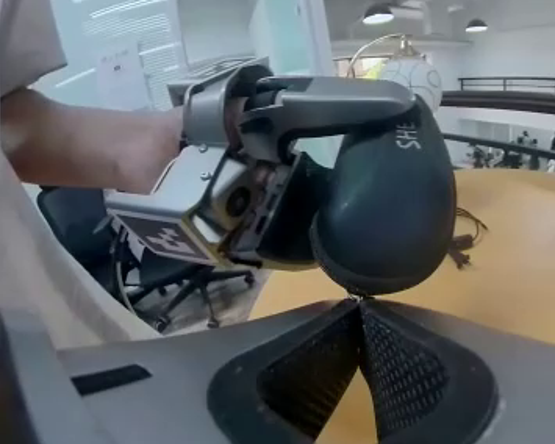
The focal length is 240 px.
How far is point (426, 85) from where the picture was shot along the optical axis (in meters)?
0.30

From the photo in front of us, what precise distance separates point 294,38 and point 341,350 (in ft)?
7.68

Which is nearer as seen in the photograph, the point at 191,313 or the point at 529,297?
the point at 529,297

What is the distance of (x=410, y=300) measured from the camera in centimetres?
32.7

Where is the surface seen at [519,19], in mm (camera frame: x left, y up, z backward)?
(-4425, 3982, -1939)

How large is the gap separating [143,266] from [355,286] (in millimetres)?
1583

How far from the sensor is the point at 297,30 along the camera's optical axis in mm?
1632

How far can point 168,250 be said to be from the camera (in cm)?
15.7

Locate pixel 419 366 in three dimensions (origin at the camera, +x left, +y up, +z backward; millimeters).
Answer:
(-42, -50, -64)

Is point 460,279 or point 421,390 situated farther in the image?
point 460,279

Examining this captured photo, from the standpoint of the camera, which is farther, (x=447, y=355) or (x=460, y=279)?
(x=460, y=279)

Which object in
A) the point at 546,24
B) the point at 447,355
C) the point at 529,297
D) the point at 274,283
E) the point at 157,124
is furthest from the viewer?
the point at 546,24

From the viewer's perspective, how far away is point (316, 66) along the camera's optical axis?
159.5 cm

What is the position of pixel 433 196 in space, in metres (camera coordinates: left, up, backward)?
(-0.071, 0.010, -0.092)

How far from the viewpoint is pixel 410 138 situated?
104 millimetres

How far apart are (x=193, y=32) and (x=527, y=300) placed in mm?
5225

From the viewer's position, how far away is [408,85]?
30.7cm

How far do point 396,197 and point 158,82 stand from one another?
6.269ft

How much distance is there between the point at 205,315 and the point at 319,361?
170.4 cm

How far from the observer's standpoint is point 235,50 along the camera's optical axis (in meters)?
3.82

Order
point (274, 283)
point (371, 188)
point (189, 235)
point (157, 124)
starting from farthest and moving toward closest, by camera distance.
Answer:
point (274, 283) → point (157, 124) → point (189, 235) → point (371, 188)

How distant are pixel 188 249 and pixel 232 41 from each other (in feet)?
16.09

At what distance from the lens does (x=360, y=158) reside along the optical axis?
0.11 metres
